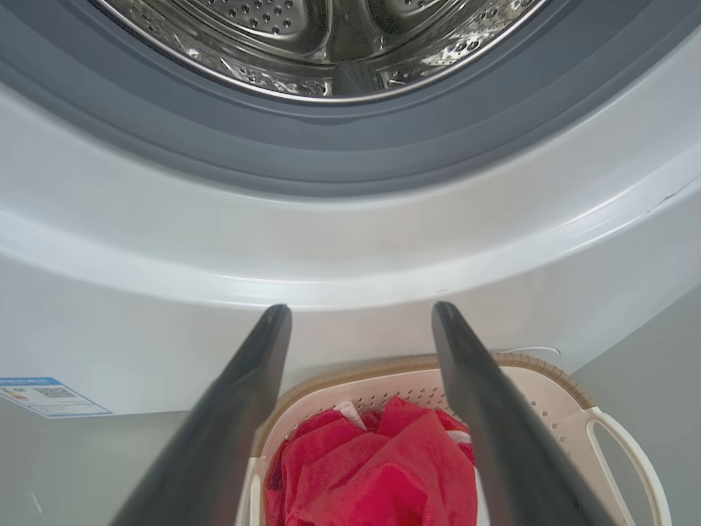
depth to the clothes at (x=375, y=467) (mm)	225
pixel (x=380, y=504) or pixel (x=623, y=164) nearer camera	pixel (x=623, y=164)
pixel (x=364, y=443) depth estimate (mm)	250
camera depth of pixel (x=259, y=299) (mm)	240
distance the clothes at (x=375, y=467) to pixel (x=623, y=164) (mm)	231
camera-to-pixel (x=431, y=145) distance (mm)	187
